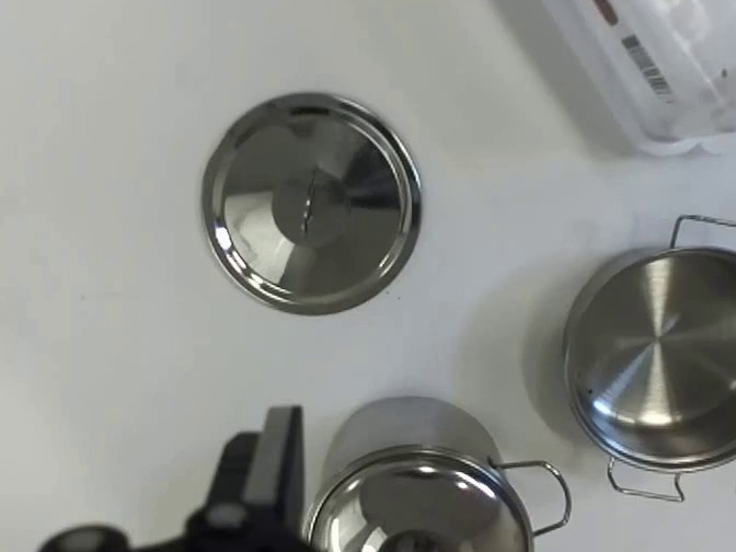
From the image, the width of the lid located at (311, 187) is estimated at 3.9 inches.
